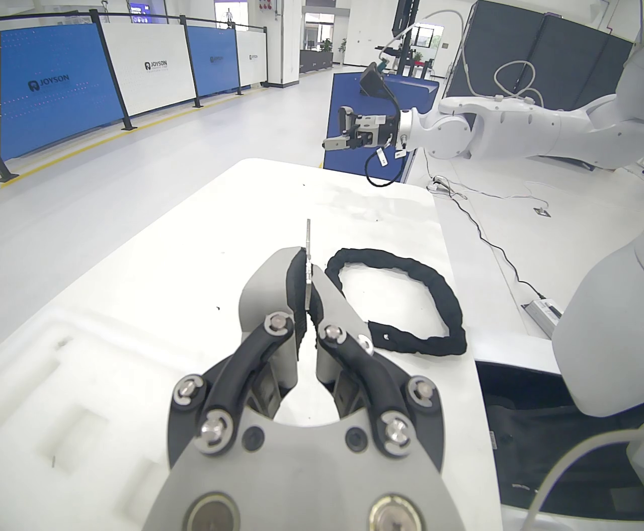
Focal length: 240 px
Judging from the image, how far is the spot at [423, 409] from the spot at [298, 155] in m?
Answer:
Roughly 2.70 m.
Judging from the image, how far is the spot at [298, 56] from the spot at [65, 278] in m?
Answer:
Roughly 5.97 m.
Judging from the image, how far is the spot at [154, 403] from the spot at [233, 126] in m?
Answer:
Roughly 3.53 m.
